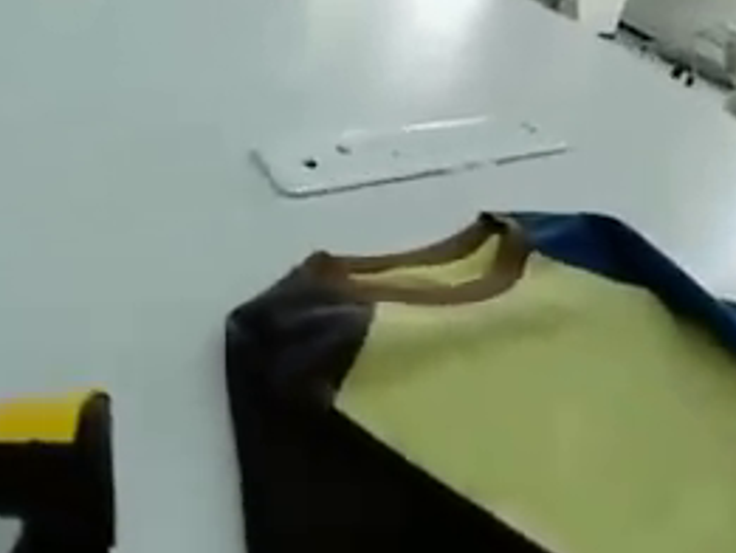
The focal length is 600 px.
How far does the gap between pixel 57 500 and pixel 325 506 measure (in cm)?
13.6

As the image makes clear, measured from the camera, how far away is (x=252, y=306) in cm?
27.0

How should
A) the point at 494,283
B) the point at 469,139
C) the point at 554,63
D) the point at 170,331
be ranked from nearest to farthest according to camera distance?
the point at 170,331, the point at 494,283, the point at 469,139, the point at 554,63

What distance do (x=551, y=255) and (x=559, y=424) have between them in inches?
5.38

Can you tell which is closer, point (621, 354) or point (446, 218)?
point (621, 354)

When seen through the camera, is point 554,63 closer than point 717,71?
Yes

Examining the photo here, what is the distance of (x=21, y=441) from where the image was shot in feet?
0.27

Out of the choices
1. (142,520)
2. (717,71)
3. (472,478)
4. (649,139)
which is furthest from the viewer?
(717,71)

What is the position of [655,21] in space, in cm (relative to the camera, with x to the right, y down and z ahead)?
(248.7, -213.3, 434.5)

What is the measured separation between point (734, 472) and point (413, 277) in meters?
0.20

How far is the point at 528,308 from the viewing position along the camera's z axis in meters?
0.31

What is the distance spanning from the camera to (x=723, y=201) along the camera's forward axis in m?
0.50

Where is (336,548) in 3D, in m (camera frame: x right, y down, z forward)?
(-0.012, 0.094, 0.188)

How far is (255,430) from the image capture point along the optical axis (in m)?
0.22

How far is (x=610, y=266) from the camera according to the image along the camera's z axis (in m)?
0.36

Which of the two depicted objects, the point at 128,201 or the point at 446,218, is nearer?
the point at 128,201

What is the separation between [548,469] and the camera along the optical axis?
0.769 feet

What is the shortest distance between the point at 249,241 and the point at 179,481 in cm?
14.8

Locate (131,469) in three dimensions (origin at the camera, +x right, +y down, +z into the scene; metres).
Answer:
(-0.088, 0.075, 0.203)

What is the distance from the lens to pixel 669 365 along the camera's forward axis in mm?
300

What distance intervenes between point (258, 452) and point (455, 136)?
0.33 metres

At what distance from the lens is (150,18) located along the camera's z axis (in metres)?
0.52

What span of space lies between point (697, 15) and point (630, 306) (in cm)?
500.3
